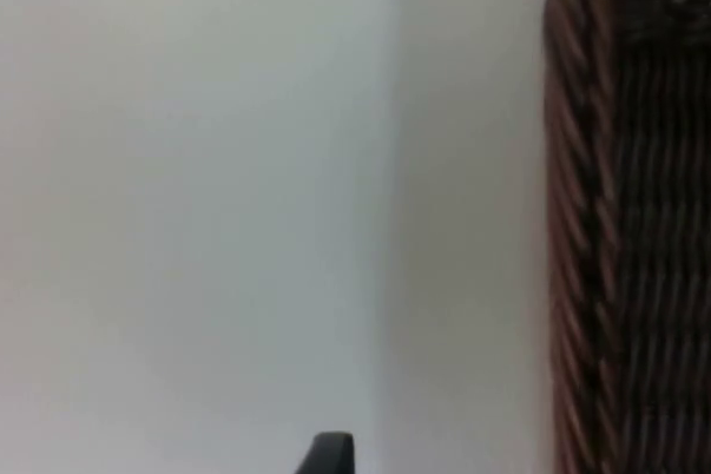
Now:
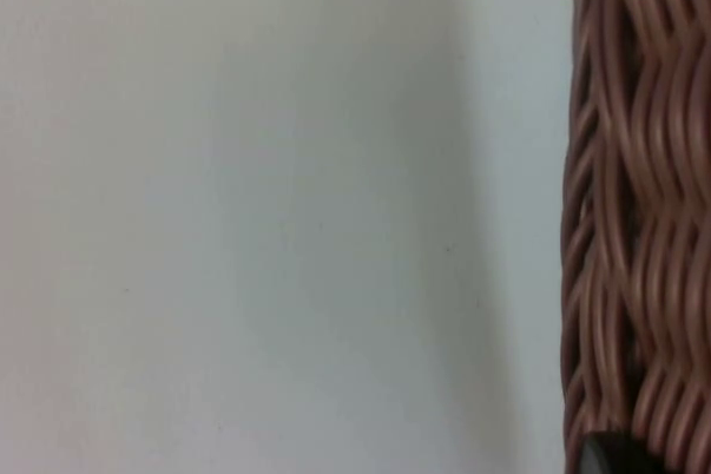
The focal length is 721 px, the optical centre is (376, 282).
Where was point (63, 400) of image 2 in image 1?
out of view
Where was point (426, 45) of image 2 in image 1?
out of view
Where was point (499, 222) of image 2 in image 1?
out of view
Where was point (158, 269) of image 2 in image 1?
out of view
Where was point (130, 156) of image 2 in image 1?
out of view
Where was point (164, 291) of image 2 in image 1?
out of view
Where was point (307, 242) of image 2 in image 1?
out of view
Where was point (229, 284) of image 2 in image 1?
out of view
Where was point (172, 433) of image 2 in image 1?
out of view
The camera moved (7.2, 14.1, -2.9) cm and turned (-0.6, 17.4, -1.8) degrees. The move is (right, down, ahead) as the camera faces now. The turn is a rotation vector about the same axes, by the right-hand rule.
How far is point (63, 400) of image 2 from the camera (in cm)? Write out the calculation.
Same point in image 1: out of view, so can't triangulate
Depth by eye ≈ 25.6 cm
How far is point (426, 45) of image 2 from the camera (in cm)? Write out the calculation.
Same point in image 1: out of view, so can't triangulate
Depth by eye ≈ 33.0 cm
